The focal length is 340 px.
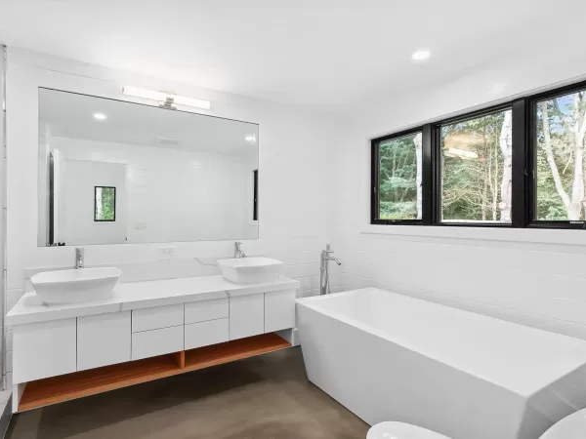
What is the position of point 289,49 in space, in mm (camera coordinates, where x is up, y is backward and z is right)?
(1211, -2391, -24)

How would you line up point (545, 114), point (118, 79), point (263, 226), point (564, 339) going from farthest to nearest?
point (263, 226) → point (118, 79) → point (545, 114) → point (564, 339)

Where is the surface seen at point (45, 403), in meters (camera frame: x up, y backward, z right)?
(-1.08, -1.98, -1.46)

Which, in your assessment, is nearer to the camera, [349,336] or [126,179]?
[349,336]

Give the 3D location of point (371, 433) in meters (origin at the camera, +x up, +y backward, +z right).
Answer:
(-0.98, -1.53, 0.36)

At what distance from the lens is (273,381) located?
110 inches

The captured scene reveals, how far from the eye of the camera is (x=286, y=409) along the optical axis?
94.7 inches

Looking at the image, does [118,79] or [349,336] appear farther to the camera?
[118,79]

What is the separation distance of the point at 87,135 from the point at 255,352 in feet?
7.16

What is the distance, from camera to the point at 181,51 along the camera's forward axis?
2.42m

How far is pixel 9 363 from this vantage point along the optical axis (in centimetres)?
236

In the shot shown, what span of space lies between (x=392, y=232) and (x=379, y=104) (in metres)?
1.32

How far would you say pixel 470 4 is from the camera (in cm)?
186

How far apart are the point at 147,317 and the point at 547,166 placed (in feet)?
9.55

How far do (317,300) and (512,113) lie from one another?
80.5 inches

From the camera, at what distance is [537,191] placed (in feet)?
7.69

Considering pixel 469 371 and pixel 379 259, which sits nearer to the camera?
pixel 469 371

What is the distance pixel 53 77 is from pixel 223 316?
218cm

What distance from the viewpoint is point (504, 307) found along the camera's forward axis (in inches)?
94.2

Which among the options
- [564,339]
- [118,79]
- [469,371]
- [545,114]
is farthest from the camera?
[118,79]

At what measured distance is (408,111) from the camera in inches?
124

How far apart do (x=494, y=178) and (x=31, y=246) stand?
354 cm

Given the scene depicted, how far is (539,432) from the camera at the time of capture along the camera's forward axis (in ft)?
4.84
